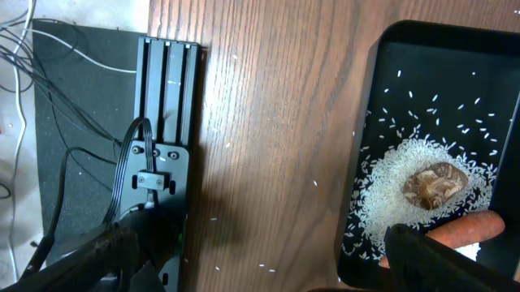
Using the camera on the wrist, should the hand be nudged up or down to point right at the black tray at [457, 62]? Answer in JSON.
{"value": "up"}
How far must the jaws travel forward to reach the level of the black tray at [457, 62] (mm)? Answer in JSON.
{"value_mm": 210}
Compute the lateral displacement of the black tray at [457, 62] from the center of the fingertips. [mm] Answer in JSON. Use signs: + is right.
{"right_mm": 202}
